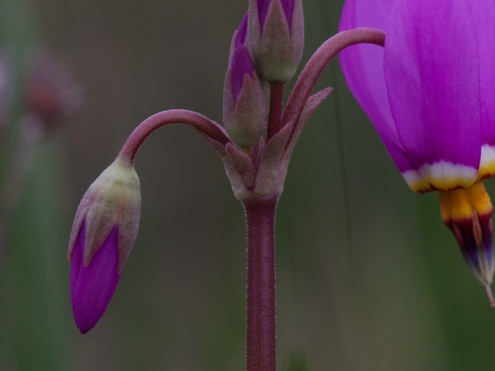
Could you work out the distance between the reflexed magenta petal at pixel [434, 73] and the unopened flower bud at pixel [102, 241]?
A: 3 centimetres
B: 1 centimetre
A
Range to the reflexed magenta petal at pixel [434, 73]?
A: 9 centimetres
B: 6 centimetres
A
Tell me how far into the scene the unopened flower bud at pixel [102, 241] sits, measured from the camera.
A: 9 centimetres
B: 5 centimetres
A
